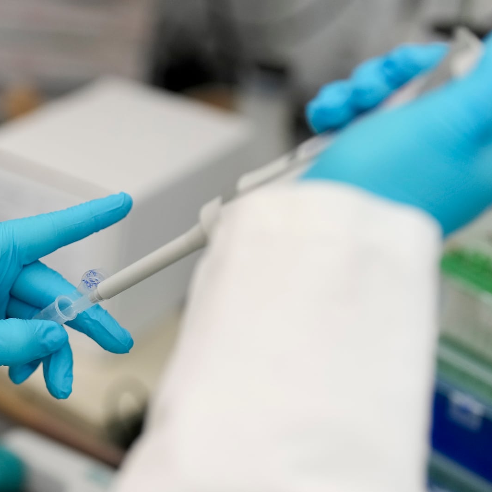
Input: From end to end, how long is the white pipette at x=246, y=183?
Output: 24.7 cm.
